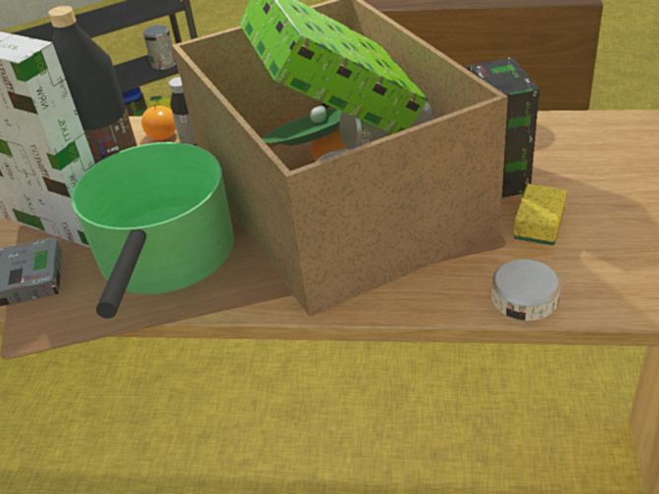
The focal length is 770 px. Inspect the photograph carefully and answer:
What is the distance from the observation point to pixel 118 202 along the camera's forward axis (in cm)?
115.2

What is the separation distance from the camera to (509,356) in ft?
6.642

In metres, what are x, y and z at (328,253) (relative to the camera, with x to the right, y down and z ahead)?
(-0.002, 0.008, 0.943)

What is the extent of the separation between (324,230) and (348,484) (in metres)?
1.035

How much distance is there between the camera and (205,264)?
105.7 cm

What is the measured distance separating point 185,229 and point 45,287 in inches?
8.63

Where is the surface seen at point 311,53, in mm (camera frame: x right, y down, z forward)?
(-21, -230, 917)

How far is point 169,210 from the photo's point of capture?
1191mm

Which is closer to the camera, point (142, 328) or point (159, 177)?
point (142, 328)

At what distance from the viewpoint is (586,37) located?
2.011m

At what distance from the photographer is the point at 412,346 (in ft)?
6.844

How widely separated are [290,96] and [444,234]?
0.397 meters

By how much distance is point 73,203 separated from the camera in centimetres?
103.3

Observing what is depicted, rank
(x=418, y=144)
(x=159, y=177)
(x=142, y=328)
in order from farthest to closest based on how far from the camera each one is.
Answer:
(x=159, y=177), (x=142, y=328), (x=418, y=144)

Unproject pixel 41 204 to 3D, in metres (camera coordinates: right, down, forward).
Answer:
(-0.415, -0.062, 1.136)

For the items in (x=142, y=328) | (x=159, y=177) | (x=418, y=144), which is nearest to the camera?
(x=418, y=144)

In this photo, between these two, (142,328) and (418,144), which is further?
(142,328)

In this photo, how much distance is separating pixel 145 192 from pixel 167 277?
19.2cm

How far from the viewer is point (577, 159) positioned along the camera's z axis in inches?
47.33

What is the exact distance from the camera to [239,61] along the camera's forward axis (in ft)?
3.896

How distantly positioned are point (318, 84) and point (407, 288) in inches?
11.35

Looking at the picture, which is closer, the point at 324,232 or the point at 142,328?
the point at 324,232

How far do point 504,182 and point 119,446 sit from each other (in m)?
1.267
